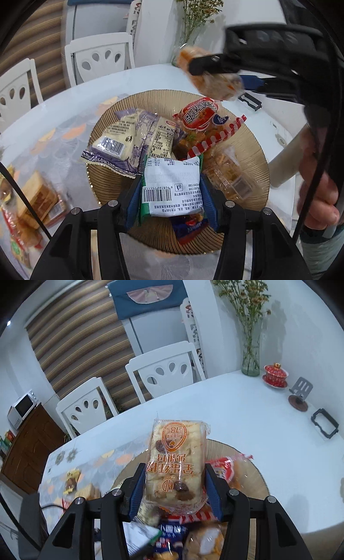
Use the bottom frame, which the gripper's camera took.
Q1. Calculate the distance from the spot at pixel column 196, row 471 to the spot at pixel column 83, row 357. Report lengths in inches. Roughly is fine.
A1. ~69 inches.

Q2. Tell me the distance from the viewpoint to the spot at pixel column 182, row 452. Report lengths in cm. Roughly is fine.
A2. ~11 centimeters.

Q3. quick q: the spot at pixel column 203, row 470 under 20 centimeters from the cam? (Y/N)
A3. Y.

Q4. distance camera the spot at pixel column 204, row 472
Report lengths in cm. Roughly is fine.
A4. ~11 centimeters.

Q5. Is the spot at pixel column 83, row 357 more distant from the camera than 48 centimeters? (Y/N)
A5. Y.

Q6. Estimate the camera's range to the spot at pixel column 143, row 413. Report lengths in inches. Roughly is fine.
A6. ~19 inches.

